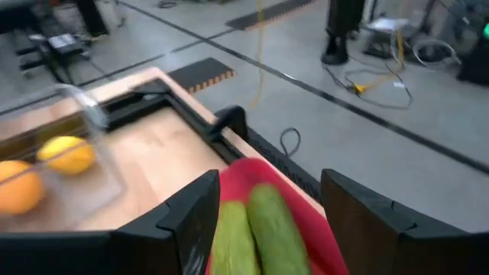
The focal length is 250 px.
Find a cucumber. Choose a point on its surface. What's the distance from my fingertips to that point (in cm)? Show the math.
Where the fingertips would meet: pixel (271, 182), depth ≈ 10.9 cm
Cucumber: pixel (283, 252), depth ≈ 20.4 cm
Forward = object depth − fingertip depth = 20.4 − 10.9 = 9.5 cm
Right of the fingertips ≈ 1.9 cm
Down from the fingertips ≈ 7.4 cm
Total distance = √(forward² + right² + down²) = √(9.5² + 1.9² + 7.4²) = 12.2 cm
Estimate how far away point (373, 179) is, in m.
1.282
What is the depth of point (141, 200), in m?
0.303
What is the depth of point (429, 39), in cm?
206.6
